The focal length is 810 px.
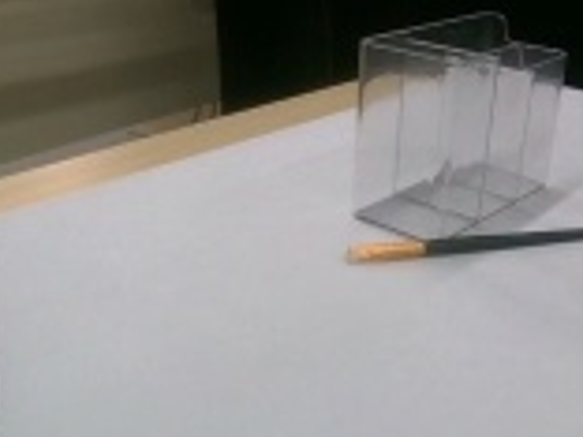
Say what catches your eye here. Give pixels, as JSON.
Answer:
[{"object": "clear divided holder", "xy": [457, 125]}]

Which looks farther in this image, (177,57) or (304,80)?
(177,57)

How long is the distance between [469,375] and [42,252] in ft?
0.71

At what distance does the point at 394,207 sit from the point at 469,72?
0.276 feet

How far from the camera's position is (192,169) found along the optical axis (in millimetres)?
517

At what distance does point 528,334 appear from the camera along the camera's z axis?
0.35 metres

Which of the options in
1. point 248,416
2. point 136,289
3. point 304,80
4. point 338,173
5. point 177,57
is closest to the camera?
point 248,416

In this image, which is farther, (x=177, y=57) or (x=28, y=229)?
(x=177, y=57)

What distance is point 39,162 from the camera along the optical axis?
1766 millimetres

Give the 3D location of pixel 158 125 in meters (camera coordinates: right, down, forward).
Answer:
(-0.329, -0.233, 2.008)

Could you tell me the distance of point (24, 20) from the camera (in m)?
1.65

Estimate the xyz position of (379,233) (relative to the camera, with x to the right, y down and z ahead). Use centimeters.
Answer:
(4.7, 0.8, 43.6)

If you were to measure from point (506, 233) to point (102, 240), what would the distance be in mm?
210

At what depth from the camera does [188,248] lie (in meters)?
0.41

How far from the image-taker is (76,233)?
1.398 feet

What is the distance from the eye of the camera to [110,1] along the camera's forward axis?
1796mm

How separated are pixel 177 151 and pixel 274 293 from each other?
0.855ft

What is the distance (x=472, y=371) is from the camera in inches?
12.71
